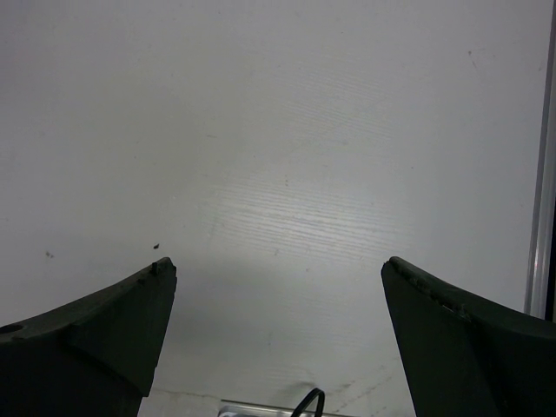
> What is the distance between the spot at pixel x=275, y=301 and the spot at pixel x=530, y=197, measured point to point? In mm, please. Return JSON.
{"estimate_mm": 336}
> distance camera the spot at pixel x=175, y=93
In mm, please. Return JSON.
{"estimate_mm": 374}
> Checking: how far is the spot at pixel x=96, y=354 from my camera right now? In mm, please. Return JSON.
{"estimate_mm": 85}
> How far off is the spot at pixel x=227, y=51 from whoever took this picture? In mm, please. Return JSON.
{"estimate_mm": 386}
